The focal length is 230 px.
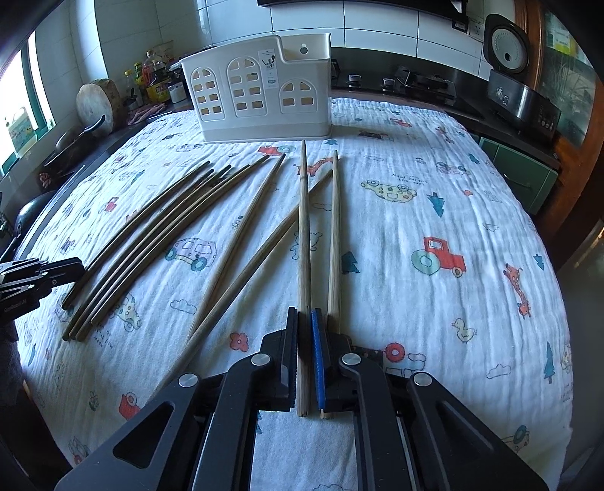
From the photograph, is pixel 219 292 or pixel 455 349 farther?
pixel 219 292

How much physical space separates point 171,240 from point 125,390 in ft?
0.418

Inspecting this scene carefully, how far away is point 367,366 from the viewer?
0.071 m

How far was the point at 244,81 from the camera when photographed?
0.708ft

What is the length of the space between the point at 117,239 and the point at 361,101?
0.478m

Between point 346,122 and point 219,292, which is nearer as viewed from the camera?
point 219,292

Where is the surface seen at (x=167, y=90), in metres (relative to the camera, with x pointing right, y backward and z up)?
(-0.565, -0.670, 0.704)

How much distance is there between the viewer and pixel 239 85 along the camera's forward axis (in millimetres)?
220

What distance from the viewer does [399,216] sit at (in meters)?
0.175

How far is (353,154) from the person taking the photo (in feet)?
0.791

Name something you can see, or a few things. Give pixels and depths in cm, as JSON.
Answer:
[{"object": "white holder", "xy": [261, 90], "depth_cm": 22.5}]

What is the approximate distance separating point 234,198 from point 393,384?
7.51 inches

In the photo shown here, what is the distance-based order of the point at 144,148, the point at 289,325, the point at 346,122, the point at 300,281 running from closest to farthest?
the point at 289,325, the point at 300,281, the point at 346,122, the point at 144,148

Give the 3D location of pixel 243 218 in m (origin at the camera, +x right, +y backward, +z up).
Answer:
(-0.045, -0.179, 0.030)

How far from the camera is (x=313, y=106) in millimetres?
238

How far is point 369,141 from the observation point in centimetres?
26.4

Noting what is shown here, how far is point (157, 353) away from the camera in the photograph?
0.391 feet

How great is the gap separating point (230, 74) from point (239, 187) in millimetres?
158
